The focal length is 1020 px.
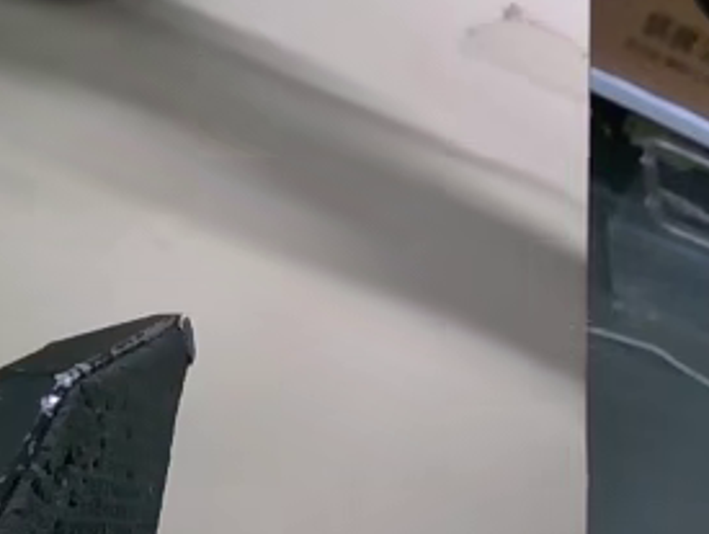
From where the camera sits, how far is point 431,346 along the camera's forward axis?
0.291 meters

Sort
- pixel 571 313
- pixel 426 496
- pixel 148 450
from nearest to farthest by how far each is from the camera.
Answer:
pixel 148 450 < pixel 426 496 < pixel 571 313

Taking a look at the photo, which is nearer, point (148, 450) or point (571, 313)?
point (148, 450)

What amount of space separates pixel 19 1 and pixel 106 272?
12.0cm

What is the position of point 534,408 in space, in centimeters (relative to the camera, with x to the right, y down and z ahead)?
(5.2, 4.0, 28.6)

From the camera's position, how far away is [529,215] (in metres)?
0.357

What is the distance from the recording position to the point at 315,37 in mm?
392

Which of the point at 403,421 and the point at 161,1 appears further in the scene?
the point at 161,1

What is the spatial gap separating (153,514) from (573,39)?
425mm

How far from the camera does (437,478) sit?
25.7 cm

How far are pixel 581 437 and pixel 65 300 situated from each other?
144 mm

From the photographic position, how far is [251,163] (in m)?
0.322

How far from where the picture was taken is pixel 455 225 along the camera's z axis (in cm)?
33.6

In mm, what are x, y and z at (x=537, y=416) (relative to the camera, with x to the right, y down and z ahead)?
(52, 42, 285)

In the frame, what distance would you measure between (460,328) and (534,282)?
0.041m

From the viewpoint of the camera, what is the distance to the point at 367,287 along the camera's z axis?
300 mm

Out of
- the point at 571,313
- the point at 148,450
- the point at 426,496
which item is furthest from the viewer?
the point at 571,313

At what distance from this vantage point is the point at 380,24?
417 mm

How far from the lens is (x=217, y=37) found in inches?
14.45

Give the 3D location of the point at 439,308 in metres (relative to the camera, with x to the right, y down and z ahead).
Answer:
(0.026, 0.012, 0.304)
